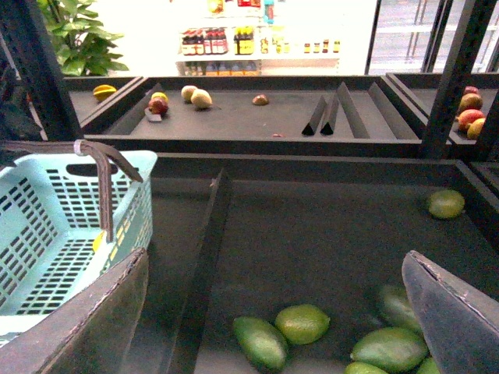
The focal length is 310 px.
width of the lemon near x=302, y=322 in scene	6.4 cm
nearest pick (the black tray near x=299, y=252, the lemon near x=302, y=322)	the lemon
